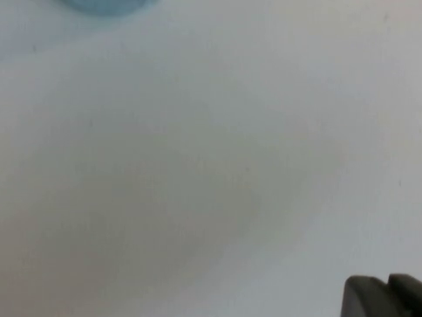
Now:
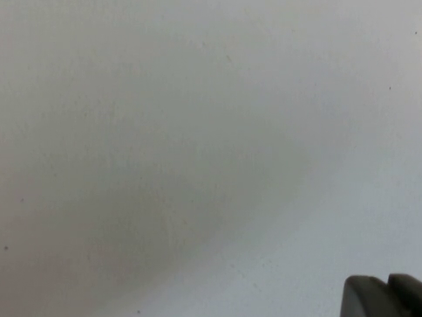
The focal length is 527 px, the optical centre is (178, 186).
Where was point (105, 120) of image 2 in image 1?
[132, 229]
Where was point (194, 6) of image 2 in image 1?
[205, 119]
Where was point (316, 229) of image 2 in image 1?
[333, 313]
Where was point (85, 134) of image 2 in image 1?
[115, 244]
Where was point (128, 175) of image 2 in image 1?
[155, 277]
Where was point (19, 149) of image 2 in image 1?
[59, 264]
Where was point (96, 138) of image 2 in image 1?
[125, 246]
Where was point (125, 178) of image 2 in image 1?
[152, 281]
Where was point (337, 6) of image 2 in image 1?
[336, 102]
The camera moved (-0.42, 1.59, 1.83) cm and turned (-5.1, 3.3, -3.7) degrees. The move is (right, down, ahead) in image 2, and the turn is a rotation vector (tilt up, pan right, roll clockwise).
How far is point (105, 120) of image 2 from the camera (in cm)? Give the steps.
Same point in image 1: (132, 229)
Lens distortion: small
With the camera's turn undone = (132, 229) rotated by (5.1, -3.3, 3.7) degrees = (100, 178)
Disparity in y = 178 - 120 = 58 px
Pixels from centre = 178 - 186 = -8 px
Depth = (focal length * move down - pixels from centre * move ahead) / disparity = (527 * 1.59 - (-8) * 1.83) / 58 = (837.93 - (-14.64)) / 58 = 852.57 / 58 = 14.7 cm
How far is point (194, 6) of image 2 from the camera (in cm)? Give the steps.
Same point in image 1: (205, 119)
Lens distortion: small
With the camera's turn undone = (205, 119) rotated by (5.1, -3.3, 3.7) degrees = (181, 72)
Disparity in y = 72 - 6 = 66 px
Pixels from centre = 72 - 186 = -114 px
Depth = (focal length * move down - pixels from centre * move ahead) / disparity = (527 * 1.59 - (-114) * 1.83) / 66 = (837.93 - (-208.62)) / 66 = 1046.55 / 66 = 15.9 cm
